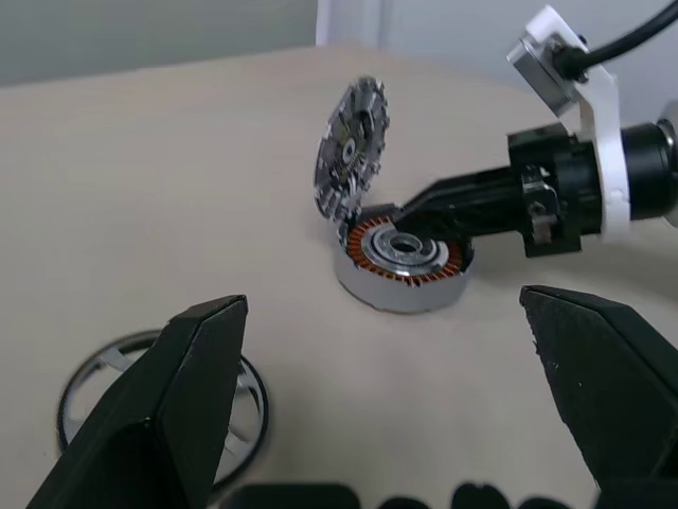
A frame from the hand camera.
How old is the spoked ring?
I can't tell its age from the photo.
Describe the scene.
A round metal part with copper-coloured windings sits on a plain beige surface, with a toothed metal disc standing upright beside it and a black arm-like device reaching in from the right. A dark-rimmed ring with spokes lies at the lower left, partly hidden by one of two dark gripper jaws in the foreground.
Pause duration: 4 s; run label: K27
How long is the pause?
4 s
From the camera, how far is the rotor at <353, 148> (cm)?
24.8 cm
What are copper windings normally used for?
They carry electric current to create a magnetic field, as in a motor.
